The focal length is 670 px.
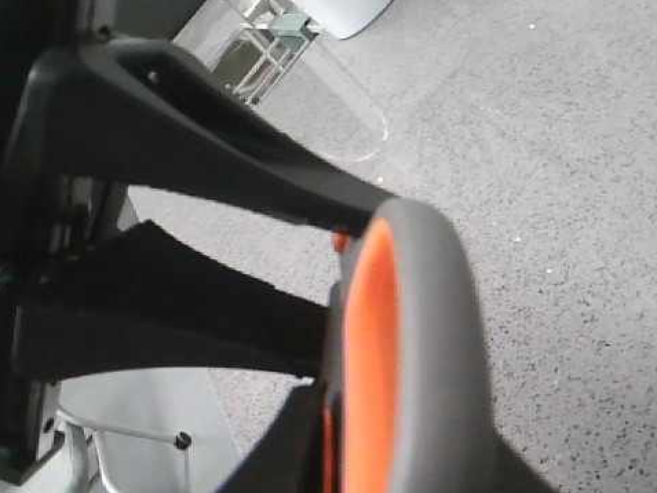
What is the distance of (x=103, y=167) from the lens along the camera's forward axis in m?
0.143

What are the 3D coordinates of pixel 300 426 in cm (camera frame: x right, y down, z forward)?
(-0.4, 2.5, 9.6)

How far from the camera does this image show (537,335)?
0.398m

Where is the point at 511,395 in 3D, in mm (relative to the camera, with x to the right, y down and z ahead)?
(106, 87, 384)

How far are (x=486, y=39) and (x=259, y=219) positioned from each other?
13.08 inches

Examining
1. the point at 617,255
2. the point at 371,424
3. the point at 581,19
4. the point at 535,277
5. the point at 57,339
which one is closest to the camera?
the point at 371,424

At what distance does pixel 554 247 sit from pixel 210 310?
315 mm

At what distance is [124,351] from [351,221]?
0.070m

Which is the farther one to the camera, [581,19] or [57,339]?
[581,19]

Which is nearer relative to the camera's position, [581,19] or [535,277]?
[535,277]

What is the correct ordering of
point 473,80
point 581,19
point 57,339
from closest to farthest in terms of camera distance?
point 57,339, point 581,19, point 473,80

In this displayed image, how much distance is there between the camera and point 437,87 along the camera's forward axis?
27.39 inches

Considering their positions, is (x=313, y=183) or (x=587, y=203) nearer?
(x=313, y=183)

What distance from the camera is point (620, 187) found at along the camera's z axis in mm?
423

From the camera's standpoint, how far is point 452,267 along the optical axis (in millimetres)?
78

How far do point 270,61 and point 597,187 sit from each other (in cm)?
88.7

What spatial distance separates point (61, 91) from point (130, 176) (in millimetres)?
21

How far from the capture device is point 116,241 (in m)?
0.180

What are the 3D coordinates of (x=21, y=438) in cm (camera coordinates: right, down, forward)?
(-8.3, 5.2, 19.1)

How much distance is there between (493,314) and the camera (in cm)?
43.6

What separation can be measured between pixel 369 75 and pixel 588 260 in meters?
0.515

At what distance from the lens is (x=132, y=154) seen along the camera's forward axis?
14.1cm

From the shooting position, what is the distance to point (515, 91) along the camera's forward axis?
581 mm
